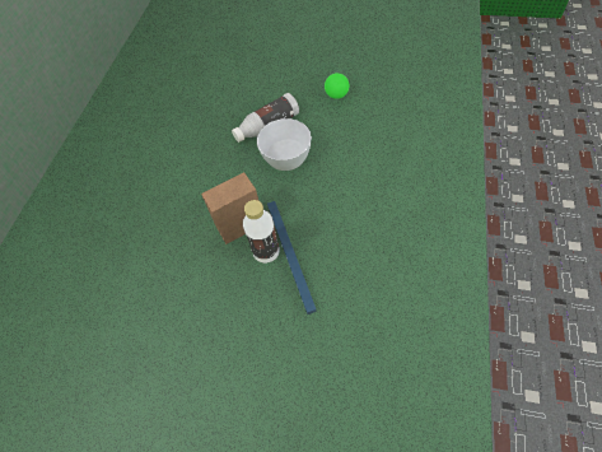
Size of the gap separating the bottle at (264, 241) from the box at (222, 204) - 1.1 inches
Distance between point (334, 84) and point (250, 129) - 8.5 inches
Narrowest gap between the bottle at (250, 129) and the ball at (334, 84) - 3.2 inches
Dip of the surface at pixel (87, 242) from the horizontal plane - 0 deg
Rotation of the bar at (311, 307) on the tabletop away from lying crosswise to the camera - 71 deg
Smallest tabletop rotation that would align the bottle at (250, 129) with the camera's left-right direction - 36 deg
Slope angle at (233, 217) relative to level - 90 deg
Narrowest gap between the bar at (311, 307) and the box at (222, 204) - 0.6 inches
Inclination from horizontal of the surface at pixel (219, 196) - 0 deg
